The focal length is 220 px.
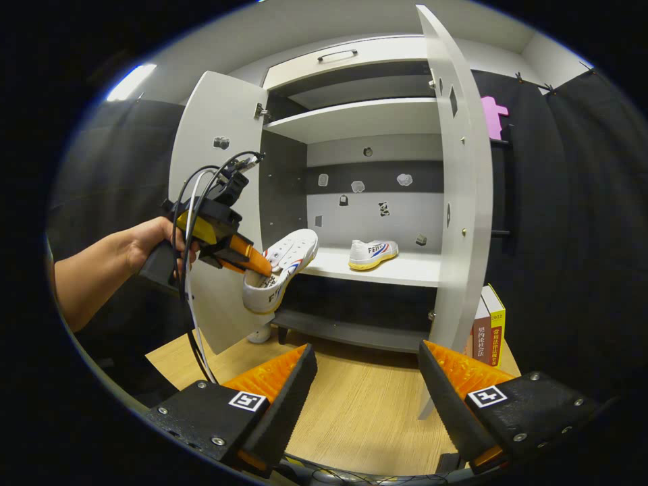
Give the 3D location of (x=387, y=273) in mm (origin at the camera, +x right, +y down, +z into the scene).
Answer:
(147, 81, 486)

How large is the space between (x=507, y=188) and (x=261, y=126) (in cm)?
80.0

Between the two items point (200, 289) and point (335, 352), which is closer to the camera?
point (200, 289)

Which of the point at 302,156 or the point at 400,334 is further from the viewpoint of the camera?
the point at 302,156

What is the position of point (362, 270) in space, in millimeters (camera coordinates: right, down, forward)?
(93, 77, 521)

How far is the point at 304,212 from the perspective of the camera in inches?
33.21

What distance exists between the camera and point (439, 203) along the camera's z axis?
63.0 centimetres

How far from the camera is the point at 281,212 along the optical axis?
70.7 cm

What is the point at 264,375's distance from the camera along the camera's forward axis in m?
0.101

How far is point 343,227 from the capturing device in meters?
0.808

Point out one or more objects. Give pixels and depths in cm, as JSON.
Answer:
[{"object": "cabinet", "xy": [362, 175], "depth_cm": 73.1}, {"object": "wooden floor", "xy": [362, 405], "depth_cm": 40.0}]

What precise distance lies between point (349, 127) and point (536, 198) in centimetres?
68.5

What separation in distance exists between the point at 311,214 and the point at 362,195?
22.6cm

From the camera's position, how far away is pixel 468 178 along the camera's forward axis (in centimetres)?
14.5

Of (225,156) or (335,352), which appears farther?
(335,352)

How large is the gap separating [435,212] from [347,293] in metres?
0.490

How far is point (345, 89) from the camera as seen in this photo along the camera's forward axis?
538 mm

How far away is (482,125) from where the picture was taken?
108mm
